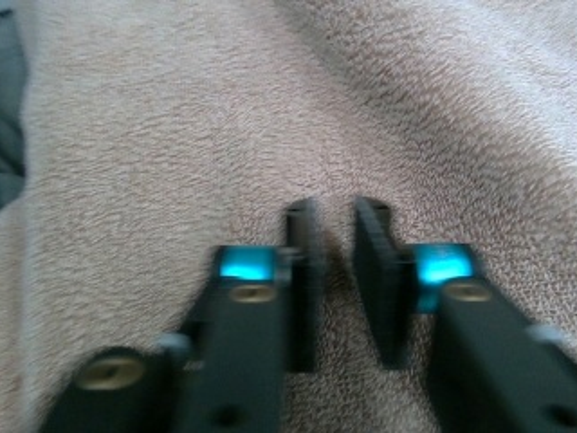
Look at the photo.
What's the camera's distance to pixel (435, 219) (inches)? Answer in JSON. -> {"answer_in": 5.2}
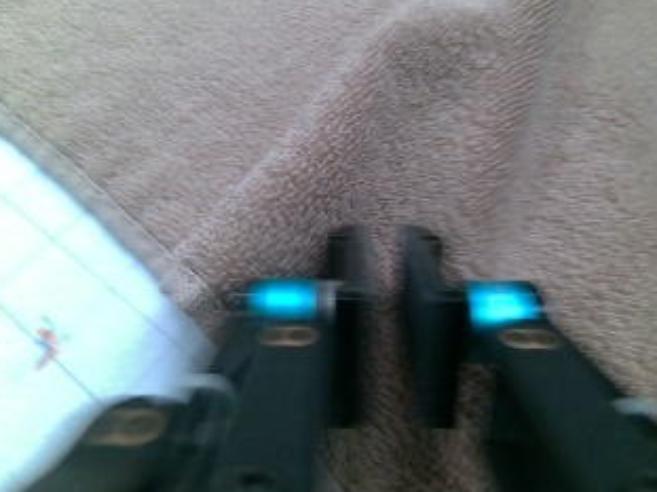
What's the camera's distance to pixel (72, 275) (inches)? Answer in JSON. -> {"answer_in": 4.7}
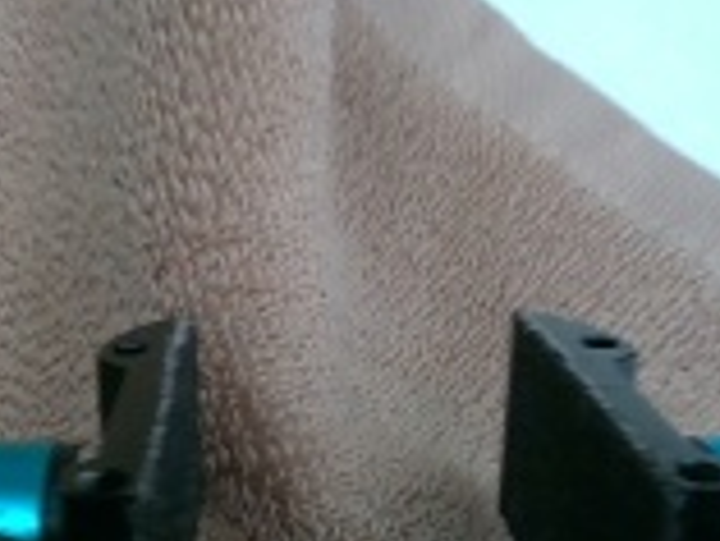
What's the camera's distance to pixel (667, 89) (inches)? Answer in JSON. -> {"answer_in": 6.5}
